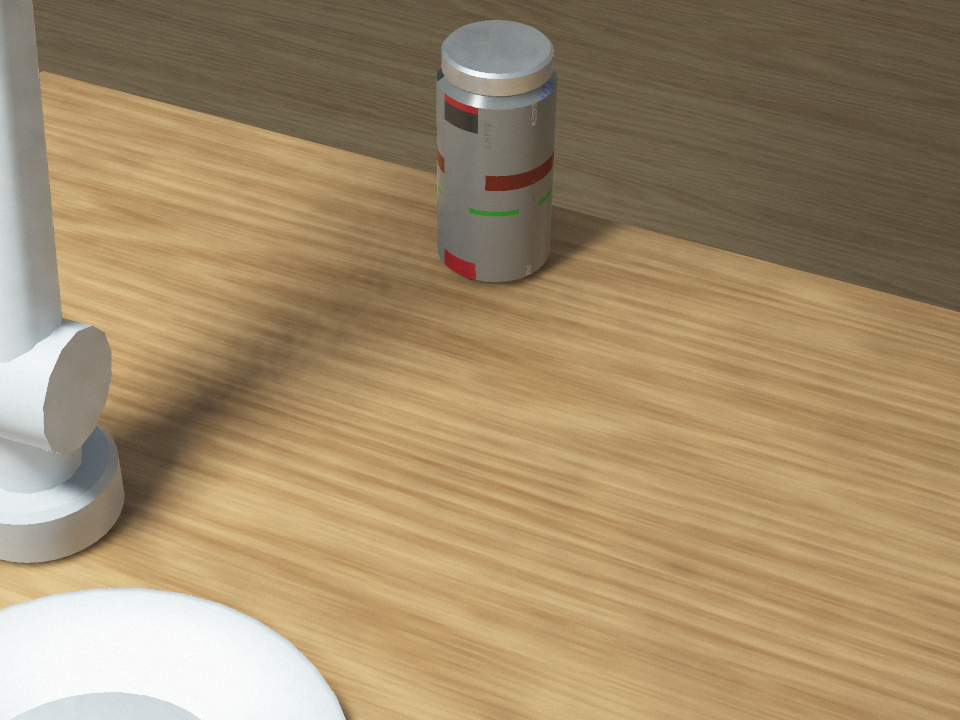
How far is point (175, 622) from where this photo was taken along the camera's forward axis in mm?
845

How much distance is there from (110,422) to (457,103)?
26.1cm

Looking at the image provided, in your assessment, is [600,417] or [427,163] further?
[427,163]

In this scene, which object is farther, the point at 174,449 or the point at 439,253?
the point at 439,253

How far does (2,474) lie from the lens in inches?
34.55

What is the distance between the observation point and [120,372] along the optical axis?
1.009 m

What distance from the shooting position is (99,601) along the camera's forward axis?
85.1 centimetres

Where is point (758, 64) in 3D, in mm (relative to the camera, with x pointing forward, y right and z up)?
(2590, 405, 430)

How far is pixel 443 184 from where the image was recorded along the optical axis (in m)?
1.044

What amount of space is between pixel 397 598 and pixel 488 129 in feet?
0.911

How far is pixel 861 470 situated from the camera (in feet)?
3.130

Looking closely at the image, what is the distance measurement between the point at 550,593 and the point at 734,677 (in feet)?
0.330

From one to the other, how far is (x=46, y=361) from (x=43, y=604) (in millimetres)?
117

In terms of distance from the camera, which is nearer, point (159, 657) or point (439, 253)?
point (159, 657)

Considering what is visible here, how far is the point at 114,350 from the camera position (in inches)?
40.30

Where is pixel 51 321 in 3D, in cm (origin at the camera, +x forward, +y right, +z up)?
(83.7, -20.1, 1.8)

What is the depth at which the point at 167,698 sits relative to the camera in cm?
82.5
